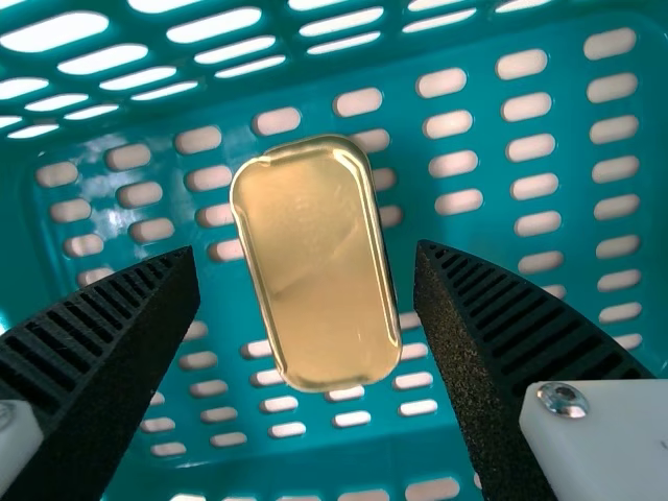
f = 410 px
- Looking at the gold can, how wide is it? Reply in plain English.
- Around 2.0 inches across.
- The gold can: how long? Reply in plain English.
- Somewhere around 3.8 inches.
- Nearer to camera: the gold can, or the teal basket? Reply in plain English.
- The gold can is nearer the lens.
